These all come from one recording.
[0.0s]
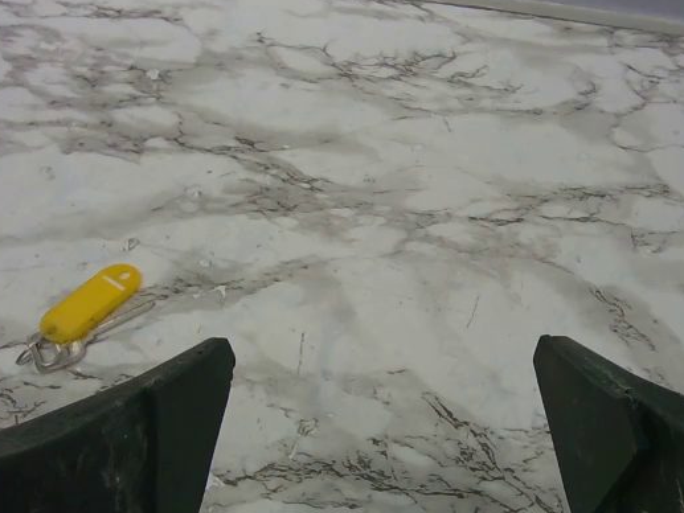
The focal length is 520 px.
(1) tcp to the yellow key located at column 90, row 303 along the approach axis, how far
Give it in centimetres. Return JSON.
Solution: {"answer_cm": 6.6}
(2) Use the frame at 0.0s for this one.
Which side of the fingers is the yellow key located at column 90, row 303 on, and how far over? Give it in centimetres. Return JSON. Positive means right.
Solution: {"right_cm": -13.8}
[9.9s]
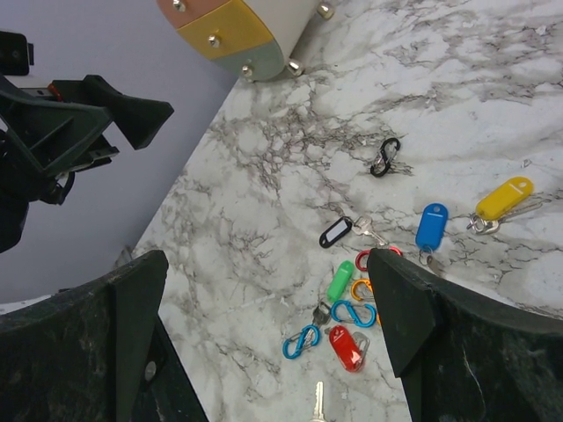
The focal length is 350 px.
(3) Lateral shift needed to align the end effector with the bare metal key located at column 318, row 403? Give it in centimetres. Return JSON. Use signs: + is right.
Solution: {"right_cm": 4.1}
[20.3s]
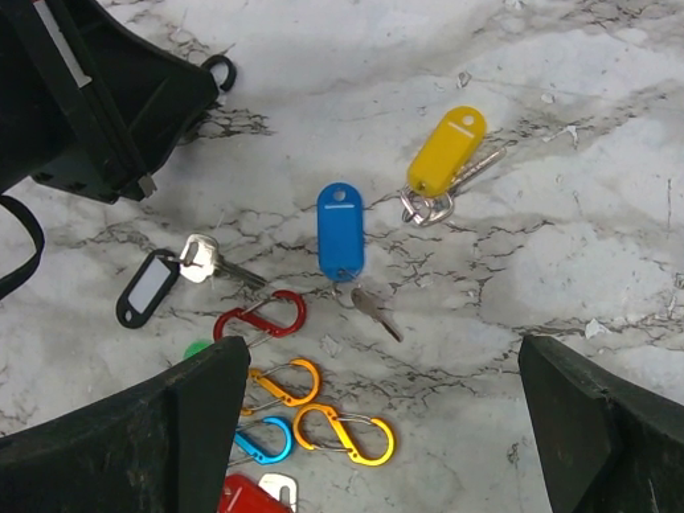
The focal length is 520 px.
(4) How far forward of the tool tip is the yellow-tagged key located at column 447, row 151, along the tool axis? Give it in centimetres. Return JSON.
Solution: {"answer_cm": 12.4}
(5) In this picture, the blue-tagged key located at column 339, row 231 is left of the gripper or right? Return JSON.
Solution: {"answer": "left"}
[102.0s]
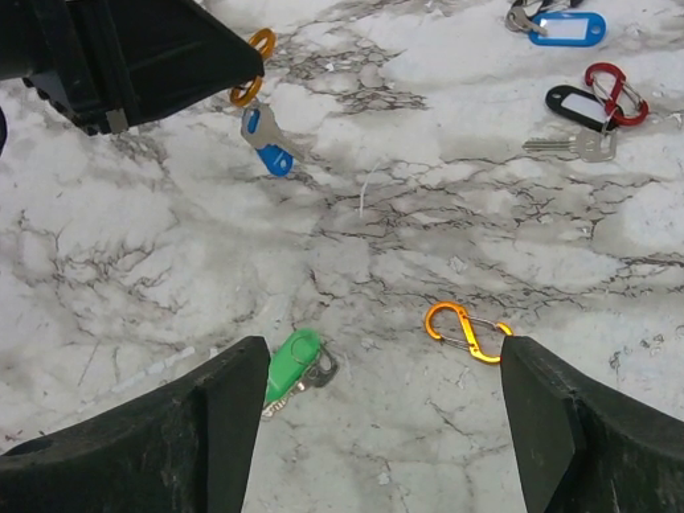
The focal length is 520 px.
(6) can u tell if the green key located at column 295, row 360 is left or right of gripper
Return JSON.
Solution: {"answer": "left"}
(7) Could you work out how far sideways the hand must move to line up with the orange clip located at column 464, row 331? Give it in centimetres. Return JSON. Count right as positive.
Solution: {"right_cm": 3.9}
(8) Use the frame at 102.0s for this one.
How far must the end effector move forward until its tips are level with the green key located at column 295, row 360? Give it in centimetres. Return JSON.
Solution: {"answer_cm": 7.6}
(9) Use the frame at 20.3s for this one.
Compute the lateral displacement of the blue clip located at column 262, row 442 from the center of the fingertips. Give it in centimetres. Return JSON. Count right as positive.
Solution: {"right_cm": -6.5}
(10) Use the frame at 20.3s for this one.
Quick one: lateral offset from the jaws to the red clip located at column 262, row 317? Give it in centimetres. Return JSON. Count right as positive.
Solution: {"right_cm": -6.5}
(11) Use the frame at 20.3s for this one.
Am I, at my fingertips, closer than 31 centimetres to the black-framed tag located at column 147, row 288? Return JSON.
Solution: {"answer": true}
